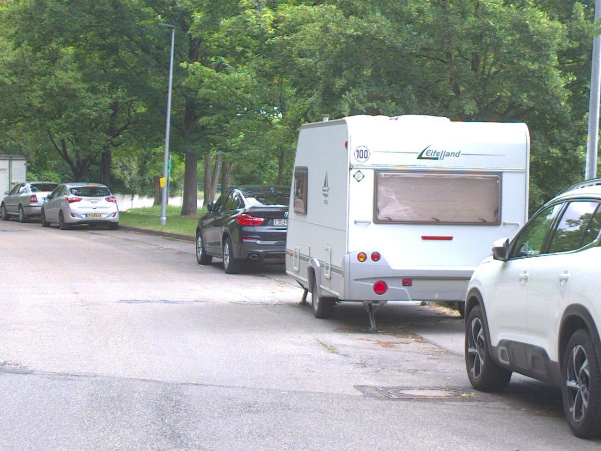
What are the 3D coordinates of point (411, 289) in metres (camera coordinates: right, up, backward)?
(1.26, -0.72, -17.85)

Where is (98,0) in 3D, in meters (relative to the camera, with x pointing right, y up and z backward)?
(-6.40, 7.07, -49.88)

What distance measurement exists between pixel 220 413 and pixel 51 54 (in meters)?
43.8

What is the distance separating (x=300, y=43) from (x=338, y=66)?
4.75m

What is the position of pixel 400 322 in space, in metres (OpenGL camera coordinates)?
(1.23, -1.18, -19.46)

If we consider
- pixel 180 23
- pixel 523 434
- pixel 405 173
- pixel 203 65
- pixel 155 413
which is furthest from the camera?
pixel 180 23

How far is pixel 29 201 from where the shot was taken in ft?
184

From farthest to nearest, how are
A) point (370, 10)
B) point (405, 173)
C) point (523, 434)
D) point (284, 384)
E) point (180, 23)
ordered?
point (180, 23) > point (370, 10) > point (405, 173) > point (284, 384) > point (523, 434)

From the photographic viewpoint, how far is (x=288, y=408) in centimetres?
1155

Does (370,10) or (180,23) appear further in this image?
(180,23)

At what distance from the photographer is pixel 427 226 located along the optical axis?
1790 cm

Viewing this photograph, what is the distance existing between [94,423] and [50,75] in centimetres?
5080

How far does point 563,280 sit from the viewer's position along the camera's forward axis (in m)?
10.9

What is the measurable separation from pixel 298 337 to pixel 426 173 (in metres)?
2.37

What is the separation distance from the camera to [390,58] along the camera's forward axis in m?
29.3

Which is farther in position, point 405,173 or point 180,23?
point 180,23

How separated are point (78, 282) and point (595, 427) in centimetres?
1697

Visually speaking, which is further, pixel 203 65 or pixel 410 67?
pixel 203 65

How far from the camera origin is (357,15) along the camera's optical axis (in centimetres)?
2748

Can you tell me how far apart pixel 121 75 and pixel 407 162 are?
35.9 meters

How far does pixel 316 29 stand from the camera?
32.4 meters

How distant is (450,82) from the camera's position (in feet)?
96.1

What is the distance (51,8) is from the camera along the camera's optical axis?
162 ft
